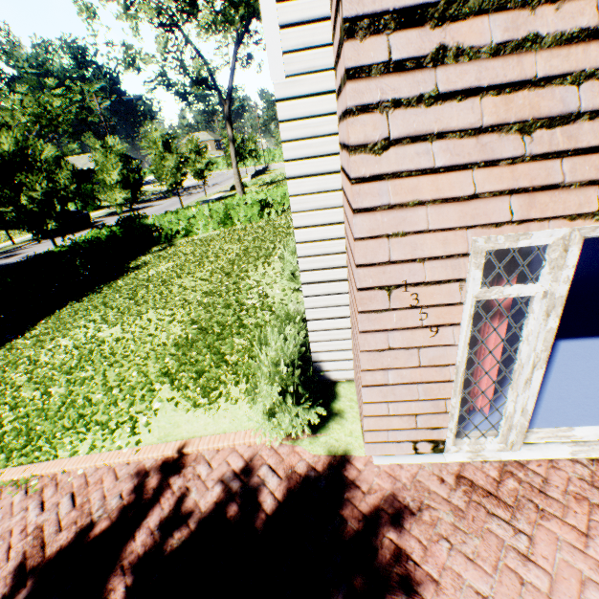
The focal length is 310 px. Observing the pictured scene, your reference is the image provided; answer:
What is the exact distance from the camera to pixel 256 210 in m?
16.4

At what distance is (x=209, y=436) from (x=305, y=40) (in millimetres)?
4537

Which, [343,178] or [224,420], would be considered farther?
[224,420]

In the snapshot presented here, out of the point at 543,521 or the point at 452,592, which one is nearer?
the point at 452,592

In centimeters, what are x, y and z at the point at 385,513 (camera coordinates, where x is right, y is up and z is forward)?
(84, -210, 301)

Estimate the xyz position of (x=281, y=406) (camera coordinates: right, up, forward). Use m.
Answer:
(-0.20, -1.23, 3.54)

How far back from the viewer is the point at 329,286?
3.60 m

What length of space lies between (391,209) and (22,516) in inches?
218

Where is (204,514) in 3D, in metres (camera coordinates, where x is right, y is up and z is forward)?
(-1.03, -2.33, 3.34)

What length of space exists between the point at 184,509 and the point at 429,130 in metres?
4.26

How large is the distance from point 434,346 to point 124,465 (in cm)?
428

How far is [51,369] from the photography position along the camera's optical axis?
7.04 m

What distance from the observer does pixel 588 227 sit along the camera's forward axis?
2007mm

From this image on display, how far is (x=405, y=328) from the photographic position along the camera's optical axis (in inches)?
97.3

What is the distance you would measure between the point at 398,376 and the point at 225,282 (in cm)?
632

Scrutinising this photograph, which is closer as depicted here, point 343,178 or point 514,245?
point 514,245

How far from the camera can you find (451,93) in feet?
5.67

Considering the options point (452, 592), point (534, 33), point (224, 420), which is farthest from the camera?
point (224, 420)

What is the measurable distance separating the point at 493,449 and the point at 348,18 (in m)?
3.71

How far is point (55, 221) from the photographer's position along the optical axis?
1446 centimetres

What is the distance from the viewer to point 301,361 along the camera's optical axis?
4.22m

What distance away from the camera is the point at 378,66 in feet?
5.55

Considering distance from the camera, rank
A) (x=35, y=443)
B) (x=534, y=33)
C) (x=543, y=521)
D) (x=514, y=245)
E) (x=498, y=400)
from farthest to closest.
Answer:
(x=35, y=443) > (x=498, y=400) > (x=543, y=521) > (x=514, y=245) > (x=534, y=33)
